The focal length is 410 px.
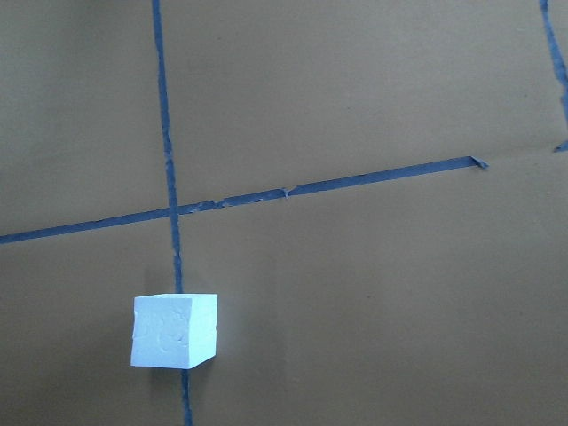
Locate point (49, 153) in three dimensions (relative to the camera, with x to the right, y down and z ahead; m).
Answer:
(-0.283, -0.069, 0.492)

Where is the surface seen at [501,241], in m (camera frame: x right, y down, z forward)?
(0.194, 0.027, 0.367)

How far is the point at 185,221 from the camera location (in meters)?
0.441

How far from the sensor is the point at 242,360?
408 millimetres

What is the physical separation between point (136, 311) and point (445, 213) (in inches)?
11.76

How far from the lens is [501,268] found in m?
0.365

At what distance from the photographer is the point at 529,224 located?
14.34 inches

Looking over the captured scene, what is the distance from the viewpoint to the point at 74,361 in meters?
0.450

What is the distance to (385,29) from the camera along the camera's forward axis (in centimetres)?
41.6

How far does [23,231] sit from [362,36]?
1.459ft

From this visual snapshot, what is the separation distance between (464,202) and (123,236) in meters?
0.355

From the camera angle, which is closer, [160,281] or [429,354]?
[429,354]

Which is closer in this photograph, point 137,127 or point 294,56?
point 294,56

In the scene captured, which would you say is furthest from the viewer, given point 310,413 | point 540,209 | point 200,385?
point 200,385

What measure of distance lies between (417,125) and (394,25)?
0.354 feet

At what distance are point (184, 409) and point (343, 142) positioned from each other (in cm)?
31.4

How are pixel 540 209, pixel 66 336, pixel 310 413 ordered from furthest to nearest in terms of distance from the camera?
pixel 66 336 > pixel 310 413 > pixel 540 209

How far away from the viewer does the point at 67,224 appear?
1.555 ft

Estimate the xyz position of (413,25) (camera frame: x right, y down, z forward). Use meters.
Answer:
(0.128, -0.186, 0.410)

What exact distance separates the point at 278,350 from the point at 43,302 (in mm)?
281

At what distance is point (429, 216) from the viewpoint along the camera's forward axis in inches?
15.12

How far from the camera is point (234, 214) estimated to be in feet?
1.407

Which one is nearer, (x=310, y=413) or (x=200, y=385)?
(x=310, y=413)
